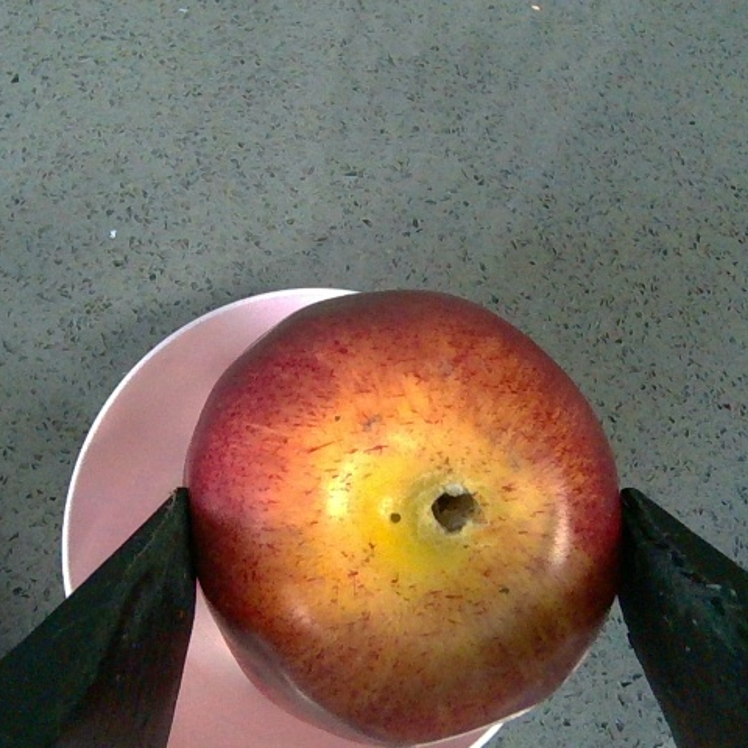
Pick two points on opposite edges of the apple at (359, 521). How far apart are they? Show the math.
Real size ≈ 6.4 cm
Opposite edges: (194, 541), (617, 491)
Apparent size = √((617 − 194)² + (541 − 491)²) = 426 px
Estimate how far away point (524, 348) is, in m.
0.095
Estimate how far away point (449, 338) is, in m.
0.091
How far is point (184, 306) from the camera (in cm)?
20.7
